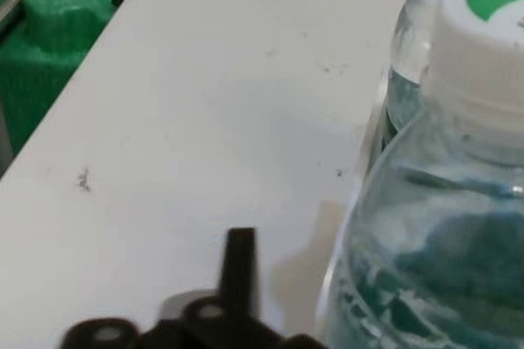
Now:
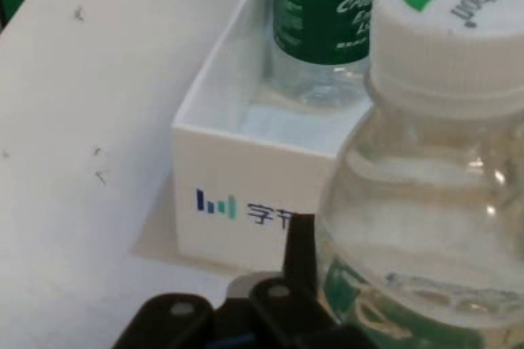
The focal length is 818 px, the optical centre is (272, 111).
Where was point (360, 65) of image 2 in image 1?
hidden
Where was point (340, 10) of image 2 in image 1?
hidden
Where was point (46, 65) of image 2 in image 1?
[38, 264]
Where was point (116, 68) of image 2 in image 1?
[134, 267]
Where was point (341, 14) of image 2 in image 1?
hidden
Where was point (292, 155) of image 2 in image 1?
out of view
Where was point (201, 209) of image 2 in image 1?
out of view
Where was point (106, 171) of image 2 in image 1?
out of view
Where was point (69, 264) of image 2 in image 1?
out of view
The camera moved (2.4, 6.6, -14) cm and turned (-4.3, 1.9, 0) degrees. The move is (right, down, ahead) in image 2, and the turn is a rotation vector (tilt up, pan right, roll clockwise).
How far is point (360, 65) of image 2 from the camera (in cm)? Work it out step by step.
Same point in image 1: hidden, so can't triangulate
Depth ~ 43.6 cm
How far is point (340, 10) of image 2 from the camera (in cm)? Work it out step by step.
Same point in image 1: hidden, so can't triangulate
Depth ~ 40.5 cm
